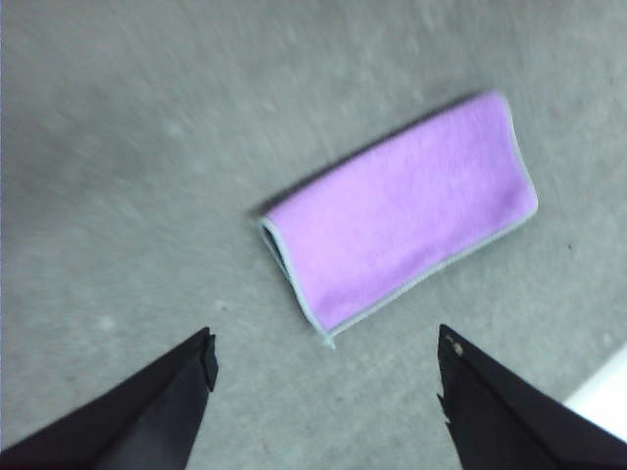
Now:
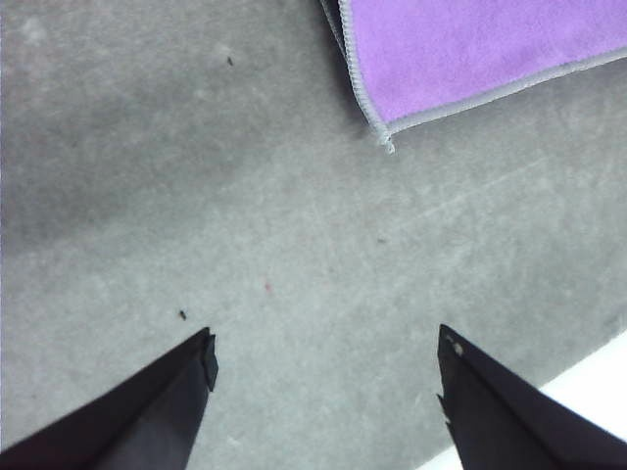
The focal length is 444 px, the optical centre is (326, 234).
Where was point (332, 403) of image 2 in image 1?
out of view
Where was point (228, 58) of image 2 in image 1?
[223, 307]
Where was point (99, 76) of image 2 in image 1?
[147, 339]
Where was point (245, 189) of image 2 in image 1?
[243, 386]
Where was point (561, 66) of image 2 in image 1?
[441, 260]
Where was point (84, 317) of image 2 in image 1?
out of view
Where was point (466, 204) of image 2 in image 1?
[396, 359]
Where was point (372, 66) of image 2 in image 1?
[314, 294]
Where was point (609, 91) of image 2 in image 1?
[487, 259]
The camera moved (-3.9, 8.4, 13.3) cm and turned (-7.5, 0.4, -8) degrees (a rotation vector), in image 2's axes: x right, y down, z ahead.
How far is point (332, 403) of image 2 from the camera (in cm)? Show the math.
In image 1: out of view, so can't triangulate
Depth ≈ 25.6 cm
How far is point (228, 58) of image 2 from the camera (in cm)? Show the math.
In image 1: (223, 307)
Lens distortion: small
Without the rotation = (223, 307) rotated by (7.5, -0.4, 8) degrees = (216, 233)
Shift in y = 233 - 58 = 175 px
Pixels from centre = 233 - 234 = -1 px
Depth = (focal length · move down - pixels from centre · move ahead) / shift = (444 · 8.4 - (-1) · 13.3) / 175 = (3729.6 - (-13.3)) / 175 = 3742.9 / 175 = 21.4 cm
